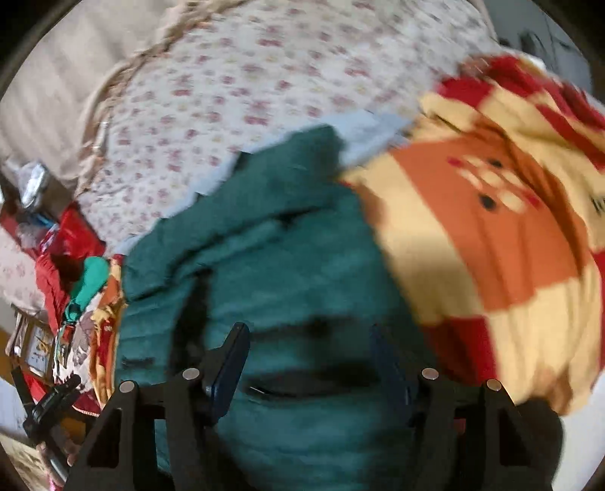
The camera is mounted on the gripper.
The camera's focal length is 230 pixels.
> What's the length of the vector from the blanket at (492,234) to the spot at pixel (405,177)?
5.9 in
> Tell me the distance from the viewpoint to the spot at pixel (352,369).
6.0 in
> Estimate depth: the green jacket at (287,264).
9.3 in
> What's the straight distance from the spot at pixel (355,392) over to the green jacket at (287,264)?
5.5 in
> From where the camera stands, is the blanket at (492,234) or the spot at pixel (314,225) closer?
the blanket at (492,234)
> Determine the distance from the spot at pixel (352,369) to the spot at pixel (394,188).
9.1 in
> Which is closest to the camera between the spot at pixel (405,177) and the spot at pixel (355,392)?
the spot at pixel (355,392)
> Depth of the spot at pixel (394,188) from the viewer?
10.9 in
